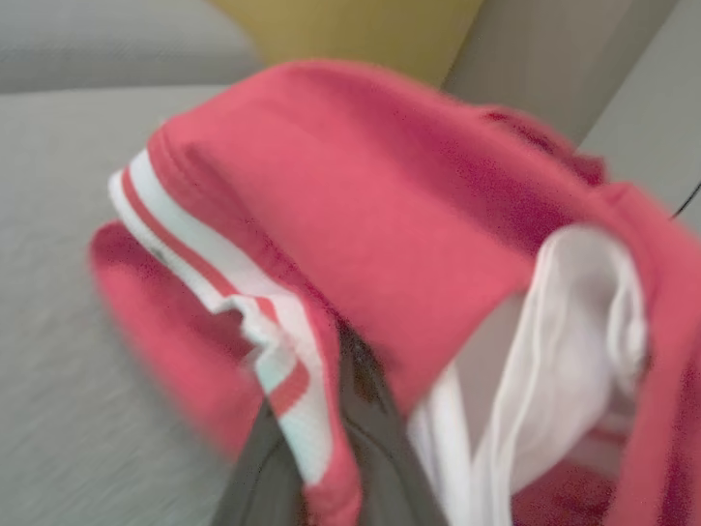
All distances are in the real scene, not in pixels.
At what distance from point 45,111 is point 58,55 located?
0.712 feet

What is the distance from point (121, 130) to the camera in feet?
0.868

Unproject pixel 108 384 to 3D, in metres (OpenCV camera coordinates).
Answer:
(-0.072, 0.036, 0.135)

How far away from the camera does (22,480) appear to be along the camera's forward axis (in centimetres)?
10.6

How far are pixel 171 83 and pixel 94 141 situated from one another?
31.7 centimetres

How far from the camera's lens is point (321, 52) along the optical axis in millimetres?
603

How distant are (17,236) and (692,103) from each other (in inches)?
39.40

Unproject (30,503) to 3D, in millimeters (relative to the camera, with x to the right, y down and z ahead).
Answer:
(-77, 58, 103)

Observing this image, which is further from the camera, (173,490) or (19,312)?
(19,312)

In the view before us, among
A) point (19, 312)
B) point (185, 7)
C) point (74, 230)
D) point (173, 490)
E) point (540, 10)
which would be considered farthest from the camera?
point (540, 10)

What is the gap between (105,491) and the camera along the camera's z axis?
0.112 meters

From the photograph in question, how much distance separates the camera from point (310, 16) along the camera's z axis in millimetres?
590

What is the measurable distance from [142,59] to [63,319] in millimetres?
431

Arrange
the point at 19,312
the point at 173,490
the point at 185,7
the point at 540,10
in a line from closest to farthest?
1. the point at 173,490
2. the point at 19,312
3. the point at 185,7
4. the point at 540,10

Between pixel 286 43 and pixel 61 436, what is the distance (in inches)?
22.76

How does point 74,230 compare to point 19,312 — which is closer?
point 19,312

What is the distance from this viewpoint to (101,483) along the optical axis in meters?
0.113

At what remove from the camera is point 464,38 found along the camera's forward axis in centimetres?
77.9

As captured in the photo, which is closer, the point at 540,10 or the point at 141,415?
the point at 141,415

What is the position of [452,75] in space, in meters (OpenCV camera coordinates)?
(0.165, -0.304, 0.810)

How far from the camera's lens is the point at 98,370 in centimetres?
13.7

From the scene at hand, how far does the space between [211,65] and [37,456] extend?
1.760 feet

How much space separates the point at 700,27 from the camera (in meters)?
0.806
